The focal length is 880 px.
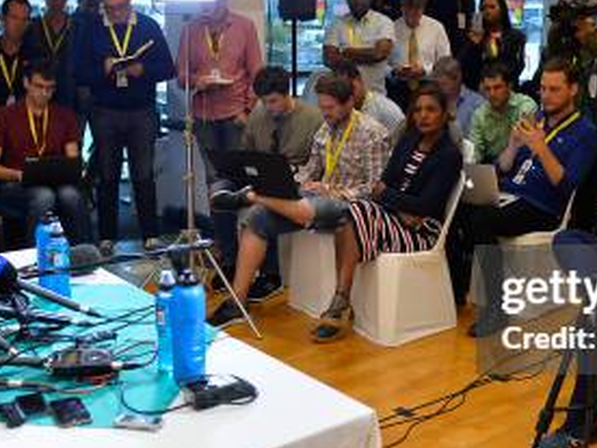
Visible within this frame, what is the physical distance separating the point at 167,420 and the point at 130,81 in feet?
10.4

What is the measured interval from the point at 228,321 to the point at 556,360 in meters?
1.46

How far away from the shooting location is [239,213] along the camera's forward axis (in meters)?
4.40

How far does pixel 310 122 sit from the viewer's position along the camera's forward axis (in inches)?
173

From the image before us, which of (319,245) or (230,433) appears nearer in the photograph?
(230,433)

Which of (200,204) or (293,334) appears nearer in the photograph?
(293,334)

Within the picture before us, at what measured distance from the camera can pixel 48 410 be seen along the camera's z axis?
176cm

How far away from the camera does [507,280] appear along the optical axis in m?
4.07

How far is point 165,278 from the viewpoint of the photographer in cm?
203

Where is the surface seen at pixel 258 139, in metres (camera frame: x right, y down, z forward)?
(-0.20, -0.43, 4.48)

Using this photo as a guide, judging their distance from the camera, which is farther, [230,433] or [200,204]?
[200,204]

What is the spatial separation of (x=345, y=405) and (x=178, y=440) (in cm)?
33

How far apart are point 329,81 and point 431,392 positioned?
5.00 feet

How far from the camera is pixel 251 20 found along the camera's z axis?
16.3ft

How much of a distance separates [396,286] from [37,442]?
7.45ft

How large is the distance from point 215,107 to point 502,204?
1.71 metres

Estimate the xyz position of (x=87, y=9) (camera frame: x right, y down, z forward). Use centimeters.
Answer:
(-114, -117, 478)

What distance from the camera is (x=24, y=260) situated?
2.82 meters

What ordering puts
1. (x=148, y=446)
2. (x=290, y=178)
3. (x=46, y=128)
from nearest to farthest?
(x=148, y=446) → (x=290, y=178) → (x=46, y=128)

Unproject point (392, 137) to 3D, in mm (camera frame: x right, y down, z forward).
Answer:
(473, -435, 4349)

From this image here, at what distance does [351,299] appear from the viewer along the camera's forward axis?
395cm

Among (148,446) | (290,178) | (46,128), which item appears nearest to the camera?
(148,446)

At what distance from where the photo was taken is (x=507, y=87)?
14.2 ft
